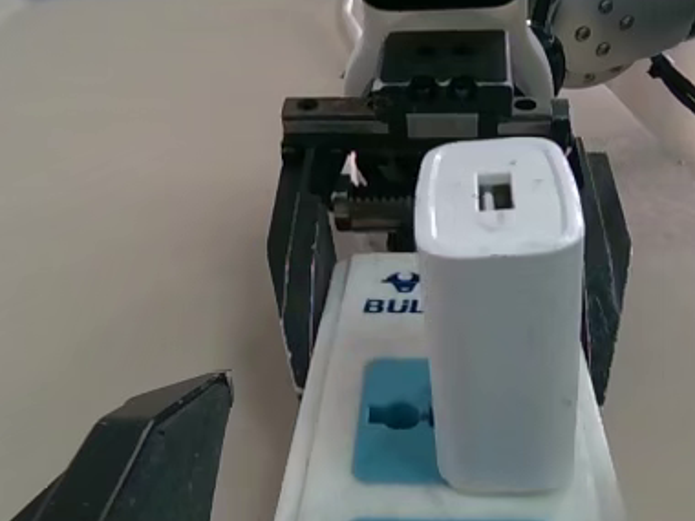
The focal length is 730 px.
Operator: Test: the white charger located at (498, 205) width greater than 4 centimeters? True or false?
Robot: False
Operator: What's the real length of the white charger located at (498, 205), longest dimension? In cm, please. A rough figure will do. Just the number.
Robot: 6
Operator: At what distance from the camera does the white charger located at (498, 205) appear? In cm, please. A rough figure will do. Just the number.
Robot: 11
